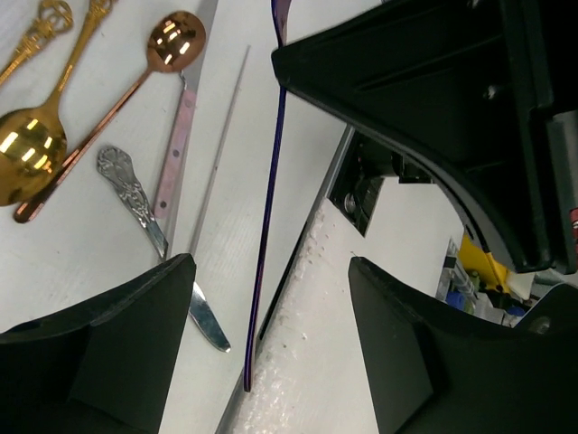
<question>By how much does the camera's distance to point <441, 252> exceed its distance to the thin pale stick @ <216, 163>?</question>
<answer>18.9 inches</answer>
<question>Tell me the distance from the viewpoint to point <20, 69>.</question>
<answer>8.8 inches</answer>
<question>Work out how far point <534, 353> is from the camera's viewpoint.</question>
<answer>1.7 inches</answer>
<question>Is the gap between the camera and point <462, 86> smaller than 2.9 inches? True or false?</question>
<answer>false</answer>
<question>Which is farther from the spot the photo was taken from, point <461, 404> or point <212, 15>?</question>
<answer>point <212, 15></answer>
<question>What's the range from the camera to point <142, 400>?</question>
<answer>3.8 inches</answer>
